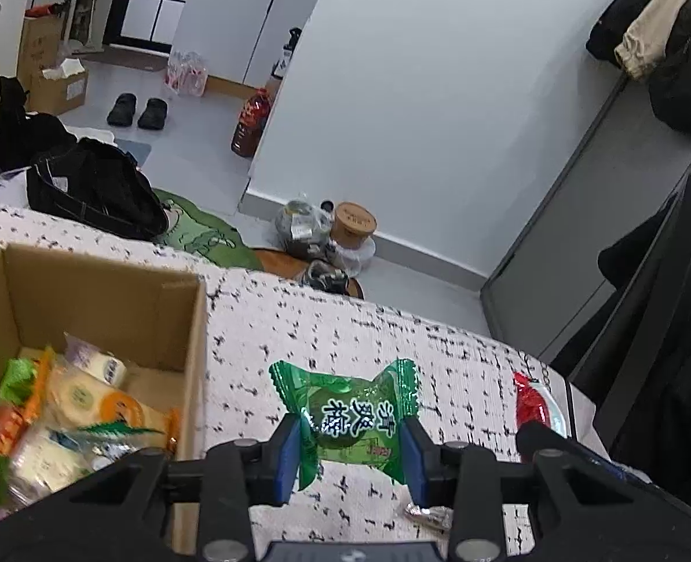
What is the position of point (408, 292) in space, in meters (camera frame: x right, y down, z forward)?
(0.211, 0.037, 1.435)

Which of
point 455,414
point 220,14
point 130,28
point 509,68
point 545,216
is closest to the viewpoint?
point 455,414

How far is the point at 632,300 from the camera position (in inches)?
17.45

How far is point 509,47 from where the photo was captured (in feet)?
3.534

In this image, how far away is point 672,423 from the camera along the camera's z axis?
337 millimetres

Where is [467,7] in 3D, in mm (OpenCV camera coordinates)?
(338, -787, 1015)

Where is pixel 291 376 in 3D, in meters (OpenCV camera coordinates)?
(-0.020, 0.034, 0.154)

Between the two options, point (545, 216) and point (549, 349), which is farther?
point (545, 216)

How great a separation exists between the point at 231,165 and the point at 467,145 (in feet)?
2.933

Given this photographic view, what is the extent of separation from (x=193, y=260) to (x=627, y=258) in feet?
2.087

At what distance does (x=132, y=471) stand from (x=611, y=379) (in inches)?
20.64

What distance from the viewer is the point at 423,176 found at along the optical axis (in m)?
1.352

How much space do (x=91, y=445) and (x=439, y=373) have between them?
321 millimetres

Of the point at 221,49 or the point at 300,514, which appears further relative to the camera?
the point at 221,49

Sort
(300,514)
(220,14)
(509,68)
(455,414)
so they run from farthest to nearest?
(220,14), (509,68), (455,414), (300,514)

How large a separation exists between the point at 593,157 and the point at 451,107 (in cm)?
48.1

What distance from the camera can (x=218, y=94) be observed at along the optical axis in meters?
2.183

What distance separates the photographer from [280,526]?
0.253 meters

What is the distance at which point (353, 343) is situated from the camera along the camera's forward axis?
410 mm

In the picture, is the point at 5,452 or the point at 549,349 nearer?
the point at 5,452

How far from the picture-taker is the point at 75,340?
0.879 ft

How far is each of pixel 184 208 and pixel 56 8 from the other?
118.7cm

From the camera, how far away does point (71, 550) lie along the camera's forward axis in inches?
1.89
